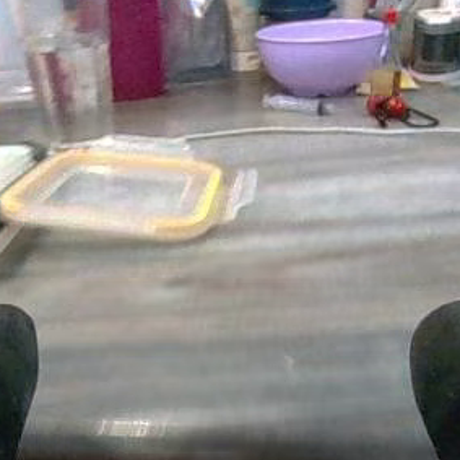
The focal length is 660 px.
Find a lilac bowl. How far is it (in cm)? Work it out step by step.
Pixel: (316, 59)
Opposite edges: (264, 62), (384, 52)
Size in the image = sqrt((384 - 264)^2 + (62 - 52)^2) = 120 px
True size: about 12.0 cm
Depth = focal length * true size / size in the image = 660 * 12.0 / 120 = 66.0 cm
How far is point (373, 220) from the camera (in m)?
0.406
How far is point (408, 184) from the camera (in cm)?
45.2
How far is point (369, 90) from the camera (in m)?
0.671
